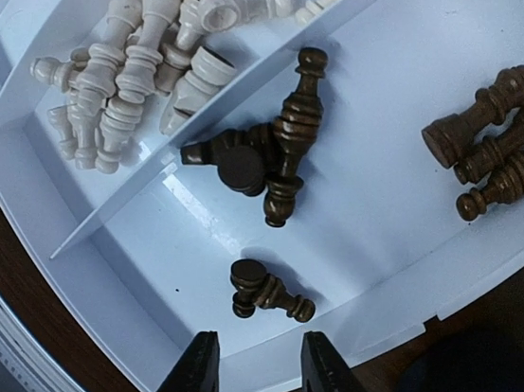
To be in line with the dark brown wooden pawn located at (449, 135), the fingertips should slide 6.6 cm to the right.
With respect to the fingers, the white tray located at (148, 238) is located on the left.
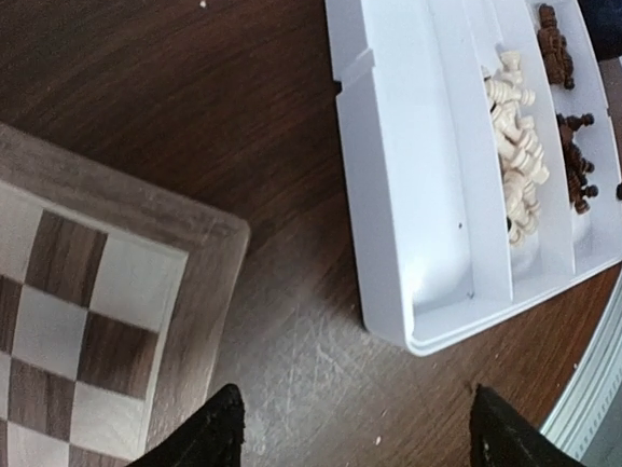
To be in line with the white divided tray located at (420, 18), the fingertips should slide 4.2 cm to the right.
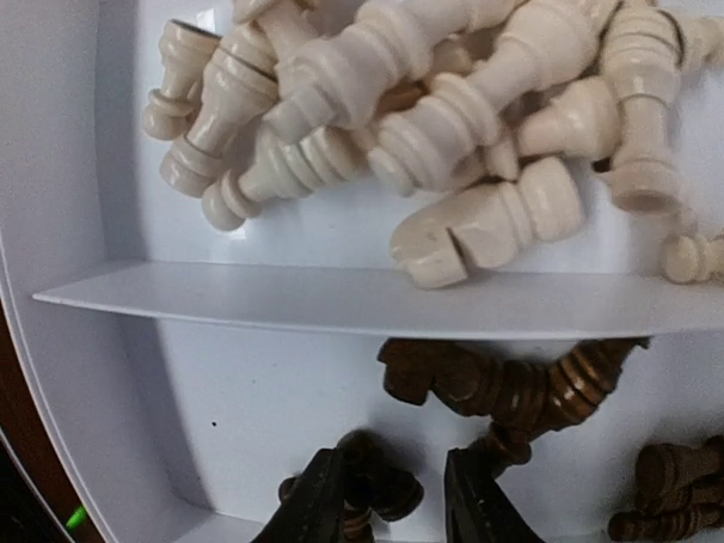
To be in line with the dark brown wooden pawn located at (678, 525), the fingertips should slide 9.8 cm to the right.
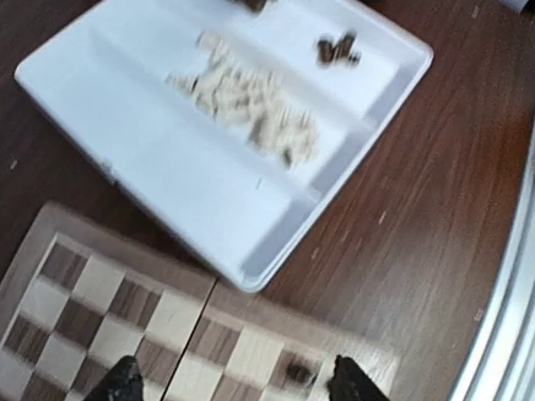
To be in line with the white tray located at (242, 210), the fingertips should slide 0.4 cm to the right.
